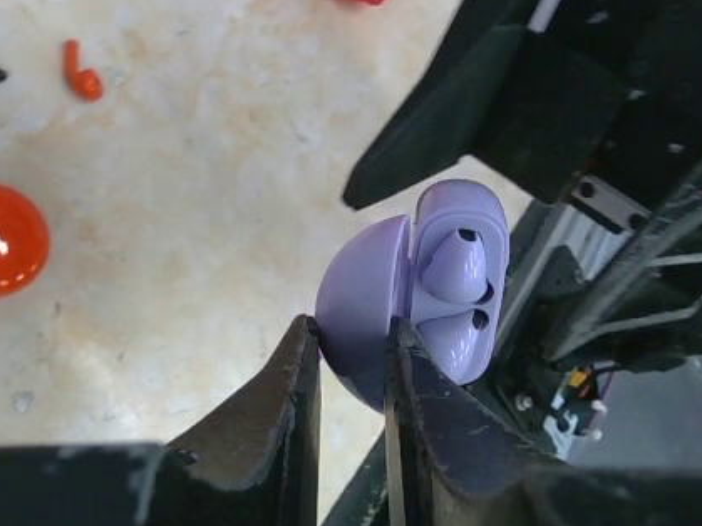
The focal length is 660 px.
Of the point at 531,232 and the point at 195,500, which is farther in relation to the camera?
the point at 531,232

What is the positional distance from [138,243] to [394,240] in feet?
0.780

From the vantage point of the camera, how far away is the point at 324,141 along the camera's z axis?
1.465 ft

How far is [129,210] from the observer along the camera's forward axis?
33.6cm

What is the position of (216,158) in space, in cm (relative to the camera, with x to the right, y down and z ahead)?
(-7.8, -6.1, 38.1)

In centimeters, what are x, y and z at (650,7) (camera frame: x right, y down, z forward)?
(9.4, -8.0, 20.3)

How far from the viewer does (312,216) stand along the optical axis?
423 millimetres

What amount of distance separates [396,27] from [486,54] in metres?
0.366

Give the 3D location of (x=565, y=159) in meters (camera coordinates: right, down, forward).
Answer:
(0.073, -0.035, 0.222)

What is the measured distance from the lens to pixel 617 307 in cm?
18.4

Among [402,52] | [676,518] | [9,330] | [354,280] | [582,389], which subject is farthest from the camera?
[582,389]

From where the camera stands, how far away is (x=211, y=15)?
40.2 cm

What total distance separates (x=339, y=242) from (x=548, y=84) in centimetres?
23.5

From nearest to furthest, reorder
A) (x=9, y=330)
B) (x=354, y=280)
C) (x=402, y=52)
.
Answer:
(x=354, y=280)
(x=9, y=330)
(x=402, y=52)

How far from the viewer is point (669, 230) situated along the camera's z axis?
0.163 metres

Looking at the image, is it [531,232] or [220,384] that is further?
[531,232]

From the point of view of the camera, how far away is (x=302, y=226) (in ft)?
1.364

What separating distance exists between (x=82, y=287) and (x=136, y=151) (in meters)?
0.080

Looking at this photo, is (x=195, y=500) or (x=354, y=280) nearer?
(x=195, y=500)

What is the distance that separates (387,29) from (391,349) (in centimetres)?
45.0

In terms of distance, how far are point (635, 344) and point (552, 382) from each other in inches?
3.60

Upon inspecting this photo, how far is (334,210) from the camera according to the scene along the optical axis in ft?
1.440

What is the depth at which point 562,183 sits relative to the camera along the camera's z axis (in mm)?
226
